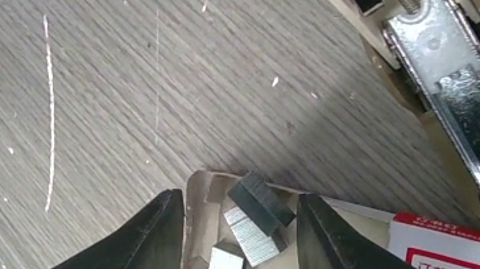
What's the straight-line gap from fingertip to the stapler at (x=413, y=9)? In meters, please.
0.070
